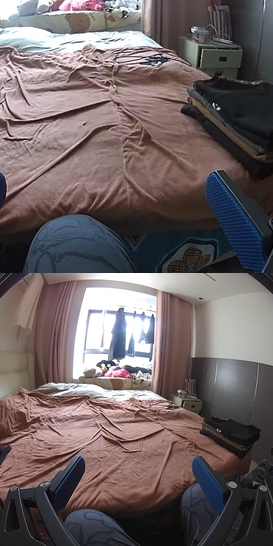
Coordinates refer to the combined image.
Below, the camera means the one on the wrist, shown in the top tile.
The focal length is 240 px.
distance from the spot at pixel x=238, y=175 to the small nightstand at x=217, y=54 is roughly 1.8m
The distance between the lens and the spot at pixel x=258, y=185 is 0.3m.
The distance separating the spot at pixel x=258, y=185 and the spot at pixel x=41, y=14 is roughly 2.0m.
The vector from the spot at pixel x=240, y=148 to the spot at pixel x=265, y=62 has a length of 1.7m.
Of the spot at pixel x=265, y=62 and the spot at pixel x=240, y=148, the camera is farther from the spot at pixel x=265, y=62.
